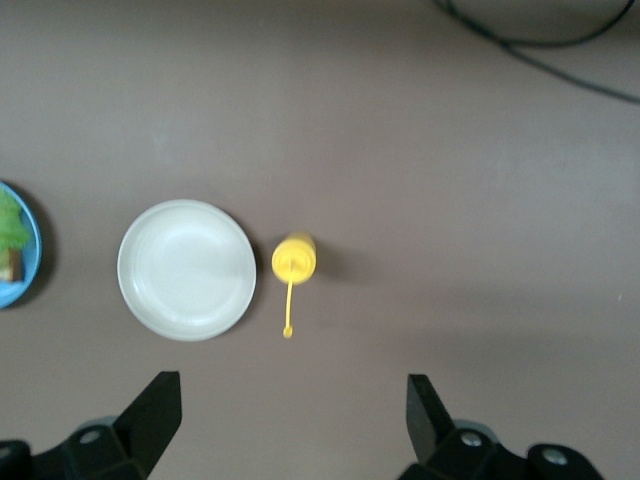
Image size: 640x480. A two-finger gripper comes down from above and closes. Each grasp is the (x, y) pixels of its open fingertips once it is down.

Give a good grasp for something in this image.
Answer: [[271, 276], [325, 252]]

